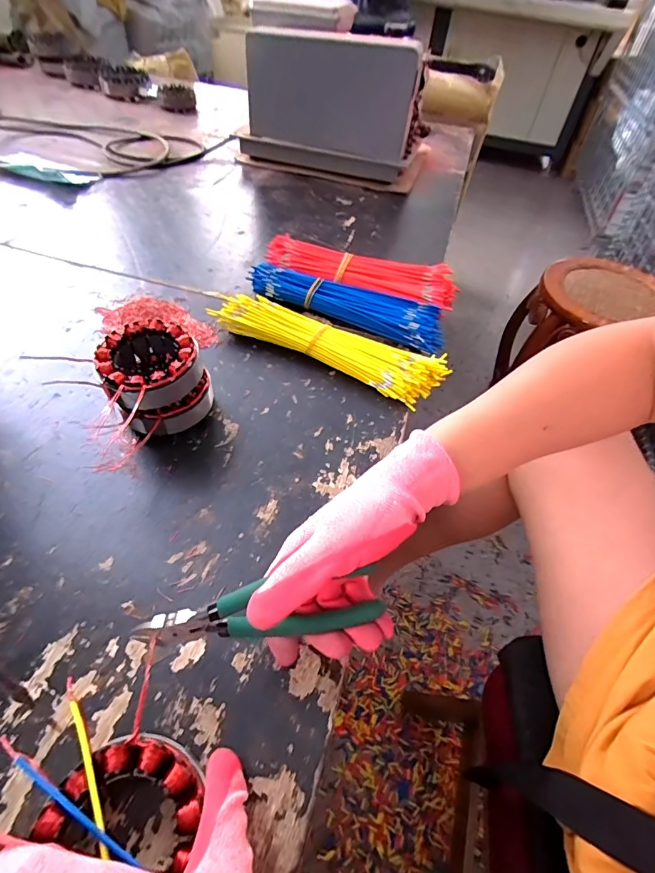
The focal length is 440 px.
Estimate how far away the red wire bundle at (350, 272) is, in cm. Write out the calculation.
Opposite edges: (269, 242), (457, 291)
Real size ≈ 26.3 cm
Size in pixels = √((457 − 269)² + (291 − 242)²) = 194 px
Distance = focal length × real size ÷ size in pixels = 440 × 26.3 ÷ 194 = 59.6 cm
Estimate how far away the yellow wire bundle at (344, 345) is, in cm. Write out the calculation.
Opposite edges: (207, 312), (440, 385)
Real size ≈ 27.9 cm
Size in pixels = √((440 − 207)² + (385 − 312)²) = 244 px
Distance = focal length × real size ÷ size in pixels = 440 × 27.9 ÷ 244 = 50.3 cm
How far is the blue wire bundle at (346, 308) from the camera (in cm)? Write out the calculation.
Opposite edges: (251, 284), (442, 333)
Real size ≈ 25.0 cm
Size in pixels = √((442 − 251)² + (333 − 284)²) = 197 px
Distance = focal length × real size ÷ size in pixels = 440 × 25.0 ÷ 197 = 55.8 cm
